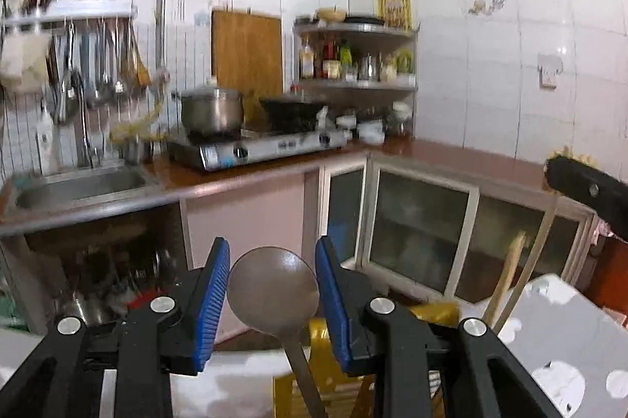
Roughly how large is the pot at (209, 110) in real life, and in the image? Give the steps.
True span ≈ 24.1 cm
Opposite edges: (180, 114), (242, 106)
Span in pixels = sqrt((242 - 180)^2 + (114 - 106)^2) = 63 px
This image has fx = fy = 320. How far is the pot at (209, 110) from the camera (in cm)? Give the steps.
Distance = focal length * true span / span in pixels = 320 * 24.1 / 63 = 122.4 cm
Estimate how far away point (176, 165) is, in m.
1.145
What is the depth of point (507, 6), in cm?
115.5
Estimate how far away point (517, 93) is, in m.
1.251
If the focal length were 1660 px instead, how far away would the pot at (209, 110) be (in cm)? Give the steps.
Distance = focal length * true span / span in pixels = 1660 * 24.1 / 63 = 635.0 cm
